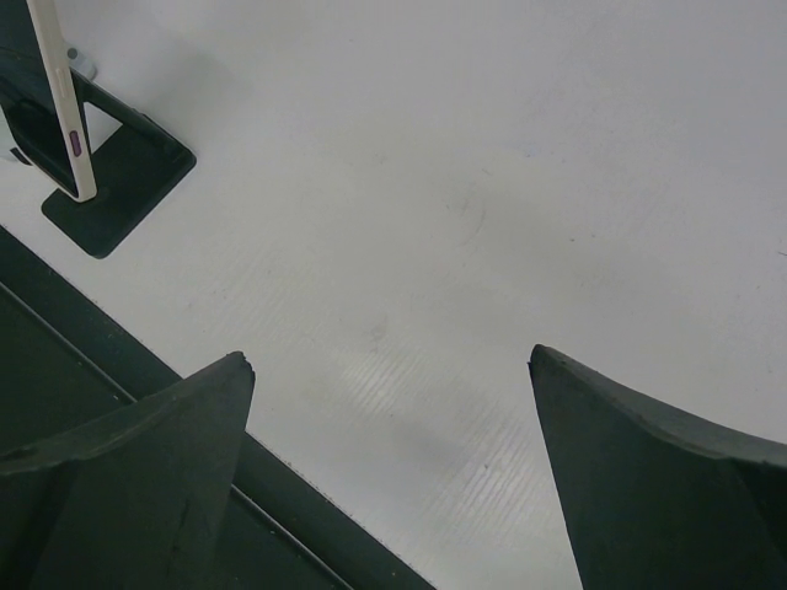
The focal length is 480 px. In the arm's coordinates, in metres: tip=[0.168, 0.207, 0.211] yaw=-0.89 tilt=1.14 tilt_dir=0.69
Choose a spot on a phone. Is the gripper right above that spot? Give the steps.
Phone: pixel (44, 116)
Where the gripper would land: (403, 397)
Offset right in the image ≈ -0.208 m
Offset up in the image ≈ 0.157 m
Image right, in the arm's axes = (cos(yaw), sin(yaw)) = (cos(-0.89), sin(-0.89)) = (0.629, -0.777)
Image up, in the arm's axes = (-sin(yaw), cos(yaw)) = (0.777, 0.629)
Move = offset right · image right + offset up · image up = -0.208 · (0.629, -0.777) + 0.157 · (0.777, 0.629) = (-0.009, 0.260) m
New position = tip + move = (0.168, 0.207) + (-0.009, 0.260) = (0.159, 0.467) m
Distance to move = √((-0.009)² + 0.260²) = 0.260 m
Lined up (within 0.02 m)? 0.260 ≥ 0.02, so no
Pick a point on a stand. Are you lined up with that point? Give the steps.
Stand: pixel (140, 162)
Where the gripper would land: (403, 397)
Offset right in the image ≈ -0.212 m
Offset up in the image ≈ 0.188 m
Image right, in the arm's axes = (cos(yaw), sin(yaw)) = (cos(-0.89), sin(-0.89)) = (0.629, -0.777)
Image up, in the arm's axes = (-sin(yaw), cos(yaw)) = (0.777, 0.629)
Move = offset right · image right + offset up · image up = -0.212 · (0.629, -0.777) + 0.188 · (0.777, 0.629) = (0.013, 0.283) m
New position = tip + move = (0.168, 0.207) + (0.013, 0.283) = (0.181, 0.490) m
Distance to move = √(0.013² + 0.283²) = 0.283 m
Lined up (within 0.02 m)? 0.283 ≥ 0.02, so no
